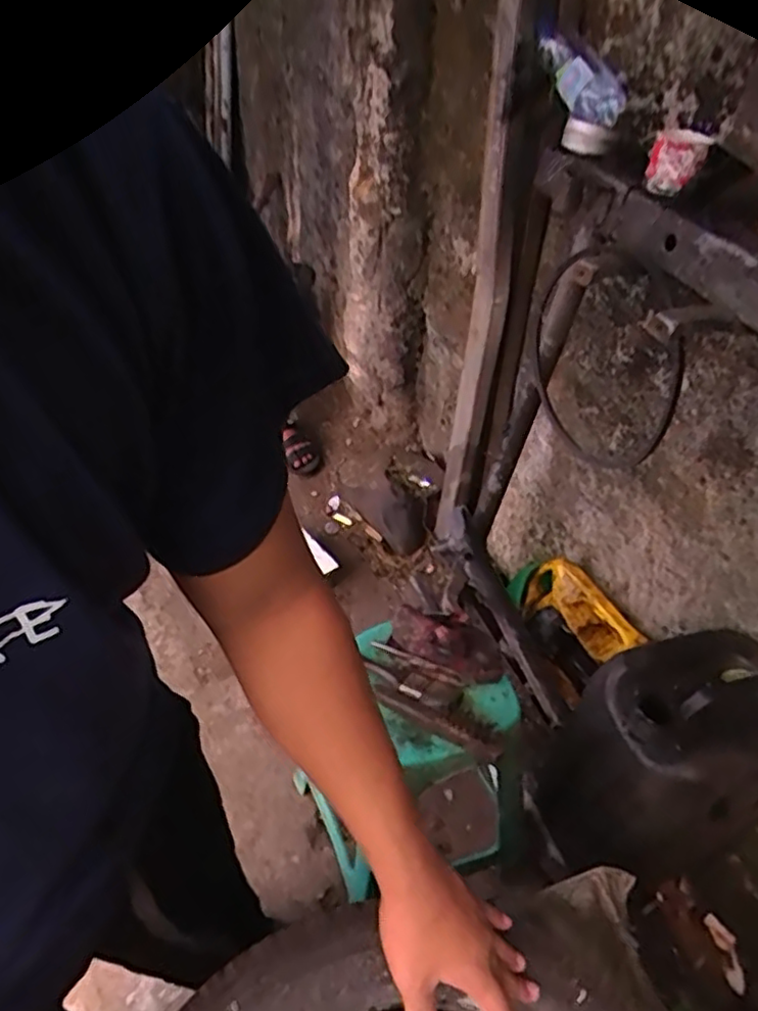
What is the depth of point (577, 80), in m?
0.959
